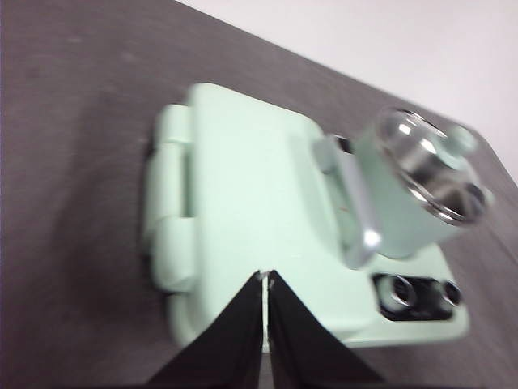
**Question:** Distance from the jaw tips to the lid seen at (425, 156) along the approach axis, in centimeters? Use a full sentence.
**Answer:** Along the tool axis, the lid seen at (425, 156) sits beyond the tool tip by 28.4 centimeters.

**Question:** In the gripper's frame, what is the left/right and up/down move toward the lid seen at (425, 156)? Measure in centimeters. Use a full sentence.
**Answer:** The alignment correction needed for the lid seen at (425, 156) in the gripper frame is 17.2 centimeters right and 3.0 centimeters down.

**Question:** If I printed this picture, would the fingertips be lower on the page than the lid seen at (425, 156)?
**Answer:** Yes.

